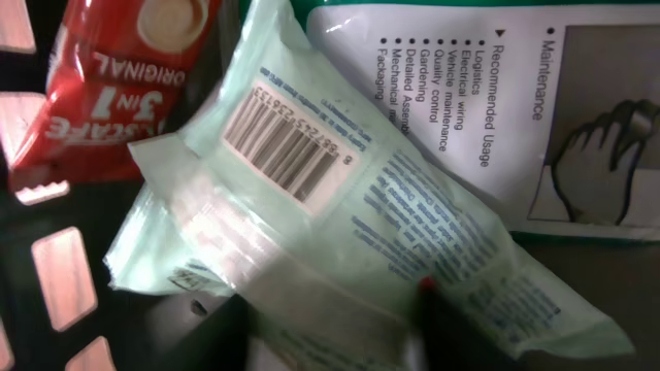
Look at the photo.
Question: Self-check: in my camera frame, up or down to aim at the barcode at [285, 147]?
Answer: Up.

Question: Self-check: in my camera frame, up or down to aim at the package at [129, 40]?
Answer: Up.

Question: How far does the hand have to reach forward to get level with the package at [129, 40] in centimeters?
Answer: 0.7 cm.

Question: left/right distance from the fingertips to the barcode at [285, 147]
[centimeters]
Answer: Left 1.0 cm.

